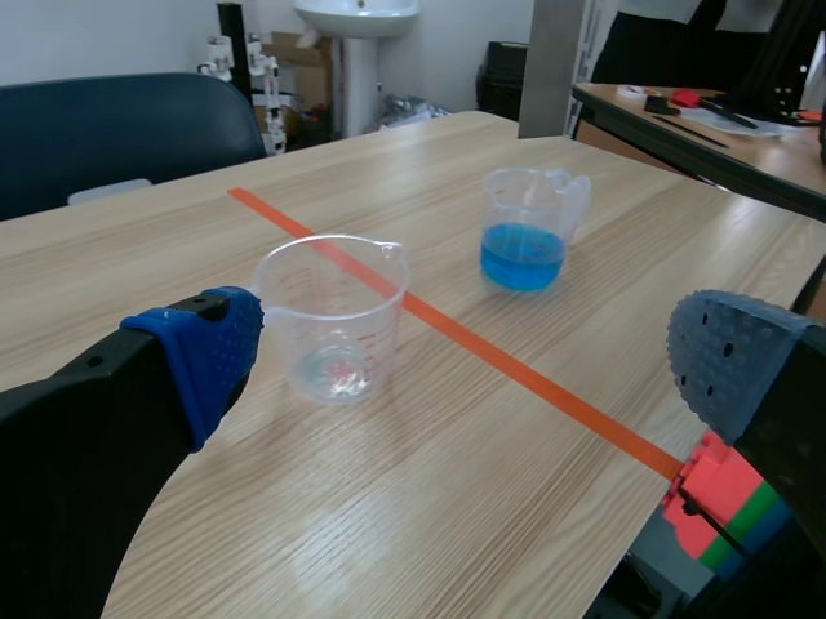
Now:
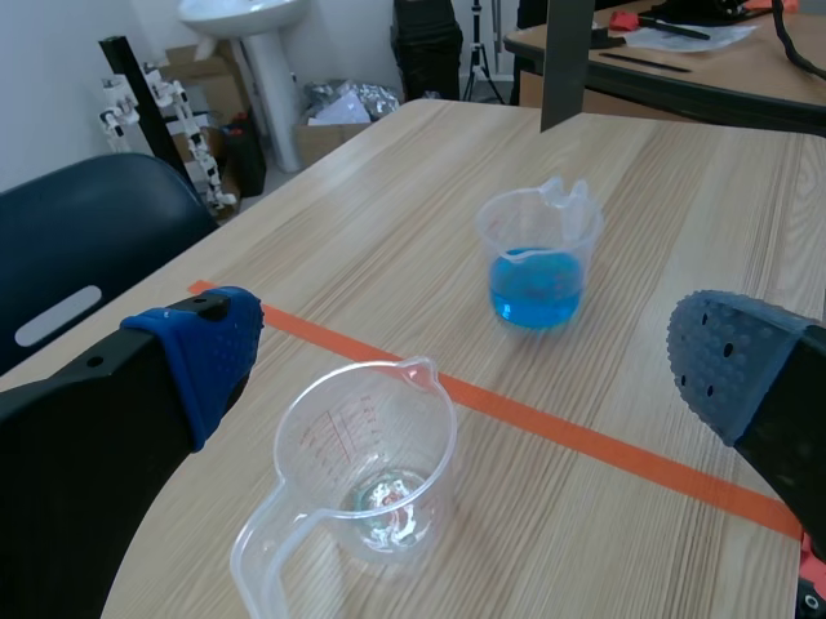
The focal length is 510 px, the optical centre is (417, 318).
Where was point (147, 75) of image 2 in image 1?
[249, 44]
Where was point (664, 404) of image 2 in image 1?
[598, 366]
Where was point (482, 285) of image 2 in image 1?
[477, 249]
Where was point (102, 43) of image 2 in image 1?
[220, 5]
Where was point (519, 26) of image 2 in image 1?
[591, 81]
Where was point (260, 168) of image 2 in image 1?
hidden
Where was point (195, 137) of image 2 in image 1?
[274, 110]
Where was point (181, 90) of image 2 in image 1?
[274, 66]
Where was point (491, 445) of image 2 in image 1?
[438, 354]
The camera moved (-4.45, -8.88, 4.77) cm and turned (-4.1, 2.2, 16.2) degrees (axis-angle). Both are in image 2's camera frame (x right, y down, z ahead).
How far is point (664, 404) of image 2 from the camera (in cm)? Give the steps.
In image 1: (598, 366)
Lens distortion: small
With the camera's turn undone = (598, 366) rotated by (4.1, -2.2, -16.2) degrees = (577, 281)
Shift in y = 281 - 404 = -123 px
Pixels from centre = 281 - 318 = -37 px
Depth = (focal length * move down - pixels from centre * move ahead) / shift = (510 * (-8.88) - (-37) * 4.77) / (-123) = (-4528.8 - (-176.49)) / (-123) = -4352.31 / (-123) = 35.4 cm
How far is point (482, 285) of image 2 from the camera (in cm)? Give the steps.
In image 1: (477, 249)
Lens distortion: small
With the camera's turn undone = (477, 249) rotated by (4.1, -2.2, -16.2) degrees = (431, 201)
Shift in y = 201 - 285 = -84 px
Pixels from centre = 201 - 318 = -117 px
Depth = (focal length * move down - pixels from centre * move ahead) / shift = (510 * (-8.88) - (-117) * 4.77) / (-84) = (-4528.8 - (-558.09)) / (-84) = -3970.71 / (-84) = 47.3 cm
